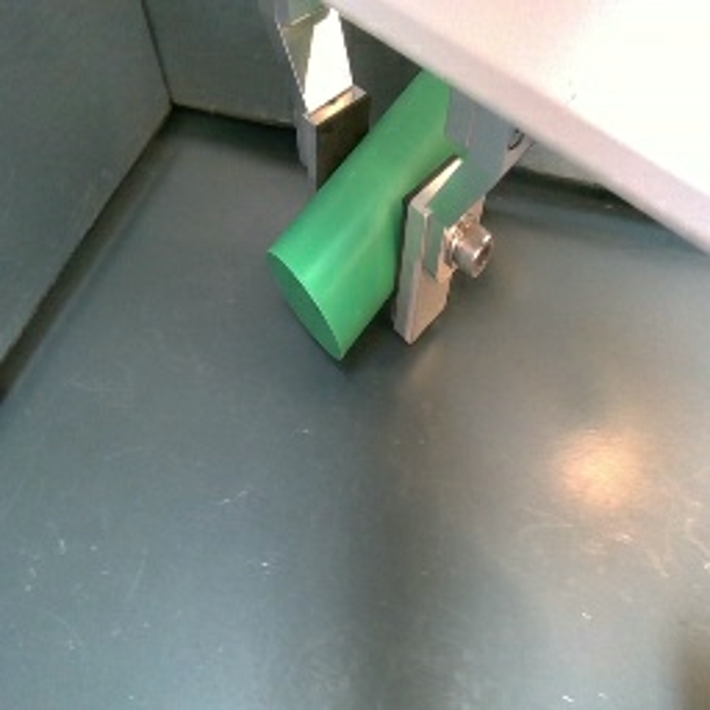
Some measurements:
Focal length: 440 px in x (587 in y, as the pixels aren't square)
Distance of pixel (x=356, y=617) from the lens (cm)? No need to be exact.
About 11cm.
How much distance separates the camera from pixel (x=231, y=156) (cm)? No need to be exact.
About 19cm.
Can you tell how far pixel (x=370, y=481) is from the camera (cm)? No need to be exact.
About 13cm.
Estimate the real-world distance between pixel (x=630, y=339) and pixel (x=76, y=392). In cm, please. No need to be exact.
About 19cm.
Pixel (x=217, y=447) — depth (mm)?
About 133mm.
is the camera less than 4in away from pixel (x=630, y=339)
No.
